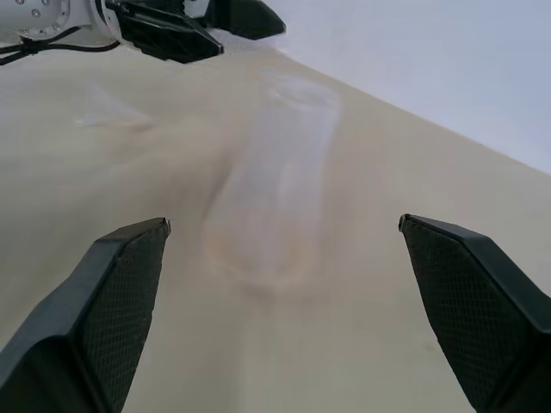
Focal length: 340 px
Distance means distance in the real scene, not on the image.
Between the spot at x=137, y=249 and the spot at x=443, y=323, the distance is 7.3 cm.
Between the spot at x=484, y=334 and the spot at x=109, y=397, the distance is 7.4 cm.
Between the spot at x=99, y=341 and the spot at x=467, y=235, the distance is 7.8 cm.
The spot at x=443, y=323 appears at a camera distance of 7.9 cm.
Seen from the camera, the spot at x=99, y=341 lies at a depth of 6.1 cm.
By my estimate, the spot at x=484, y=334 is 6.6 cm from the camera.
